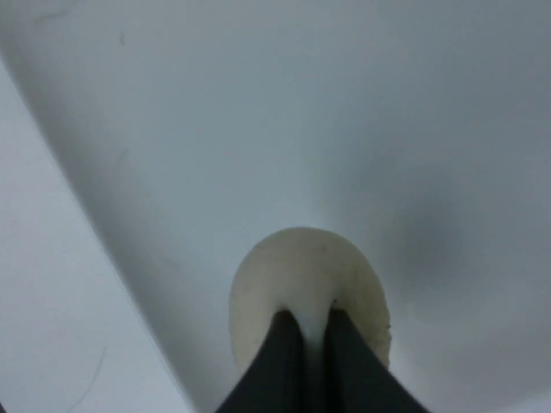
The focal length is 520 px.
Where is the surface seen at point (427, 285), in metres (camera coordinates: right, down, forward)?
(0.053, 0.028, 0.179)

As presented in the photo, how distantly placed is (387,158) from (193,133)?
0.074 m

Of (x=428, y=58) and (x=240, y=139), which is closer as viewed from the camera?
(x=428, y=58)

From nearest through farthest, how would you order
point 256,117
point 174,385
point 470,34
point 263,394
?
point 263,394 < point 470,34 < point 256,117 < point 174,385

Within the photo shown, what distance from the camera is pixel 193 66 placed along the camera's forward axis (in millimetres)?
198

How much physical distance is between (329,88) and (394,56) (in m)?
0.024

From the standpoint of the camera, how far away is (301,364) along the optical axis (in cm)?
9.6

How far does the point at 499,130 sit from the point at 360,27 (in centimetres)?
5.8

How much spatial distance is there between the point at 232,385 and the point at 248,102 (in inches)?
4.25

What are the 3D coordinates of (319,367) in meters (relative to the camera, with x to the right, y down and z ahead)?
(0.009, 0.032, 0.101)

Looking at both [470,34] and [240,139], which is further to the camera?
[240,139]

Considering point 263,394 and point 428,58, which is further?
point 428,58

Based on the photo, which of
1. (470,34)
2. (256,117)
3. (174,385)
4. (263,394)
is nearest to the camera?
(263,394)

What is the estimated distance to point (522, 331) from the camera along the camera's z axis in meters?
0.171

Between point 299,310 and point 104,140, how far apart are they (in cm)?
13.2

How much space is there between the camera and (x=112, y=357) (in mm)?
221

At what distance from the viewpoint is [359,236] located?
18.5cm

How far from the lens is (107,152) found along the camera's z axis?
0.211 metres

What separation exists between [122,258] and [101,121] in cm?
5.6

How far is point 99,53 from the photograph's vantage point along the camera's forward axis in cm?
20.8

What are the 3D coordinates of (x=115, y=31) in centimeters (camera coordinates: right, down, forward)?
(-6.2, -6.8, 20.5)

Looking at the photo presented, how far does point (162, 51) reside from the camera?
20.1 cm

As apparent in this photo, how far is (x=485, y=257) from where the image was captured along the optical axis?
0.569 feet
